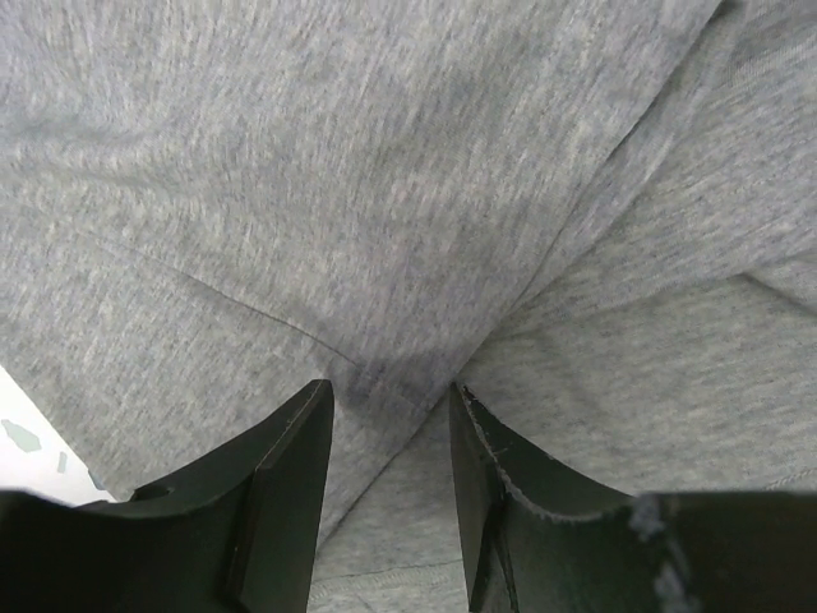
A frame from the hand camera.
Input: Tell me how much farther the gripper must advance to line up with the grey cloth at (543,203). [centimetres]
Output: The grey cloth at (543,203): 2.1 centimetres.
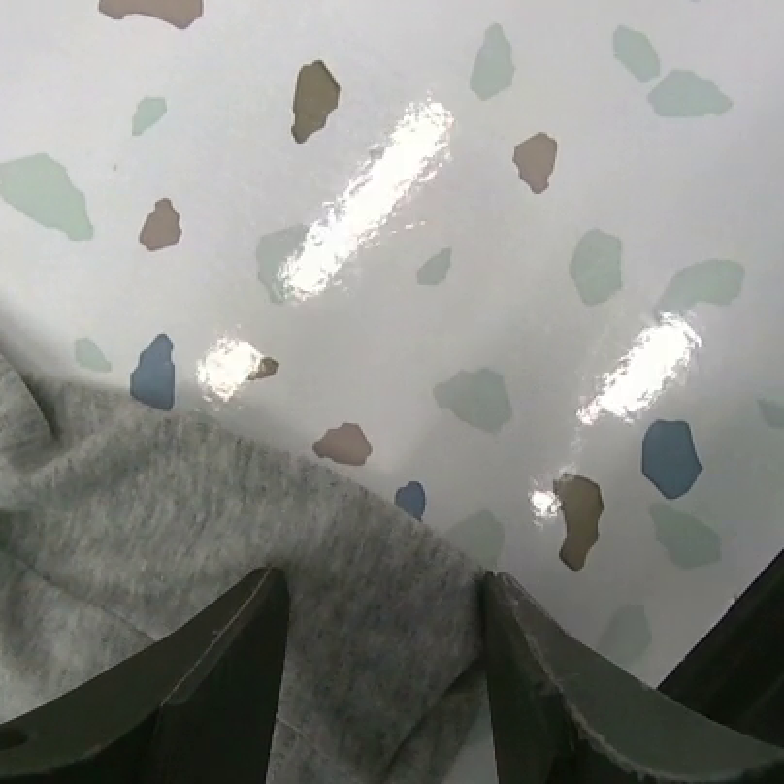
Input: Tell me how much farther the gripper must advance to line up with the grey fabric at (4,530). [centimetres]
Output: The grey fabric at (4,530): 0.5 centimetres.
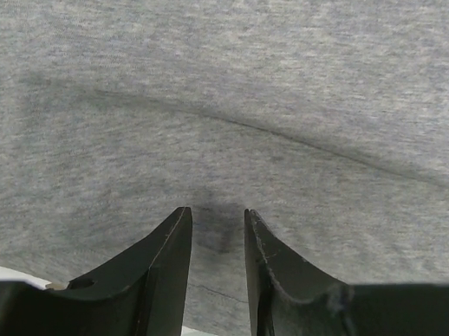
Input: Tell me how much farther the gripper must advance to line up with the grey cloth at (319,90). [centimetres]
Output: The grey cloth at (319,90): 4.8 centimetres.
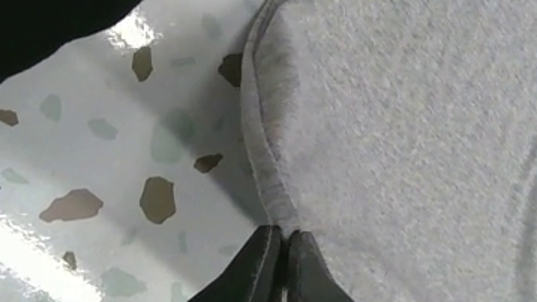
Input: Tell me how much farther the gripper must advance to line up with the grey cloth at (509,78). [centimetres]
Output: The grey cloth at (509,78): 18.1 centimetres.
